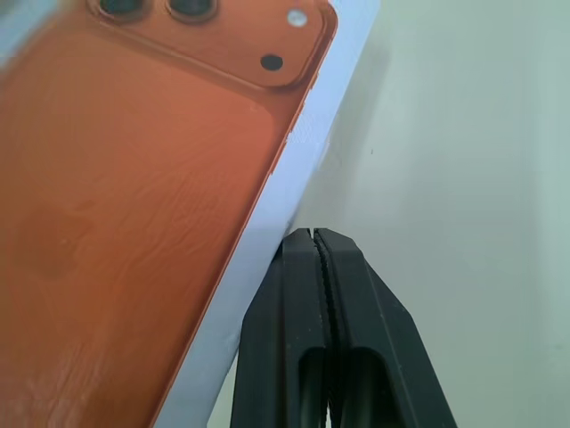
Say whether point (97,330) is located less than 0.04 meters from the camera that shot this. True or false?
Answer: false
Say how far point (382,176) is from point (195,177). [m] Digits only.
Answer: 0.072
Need the camera-distance difference: point (382,176) minus point (24,382). [m] Digits only.
Answer: 0.058
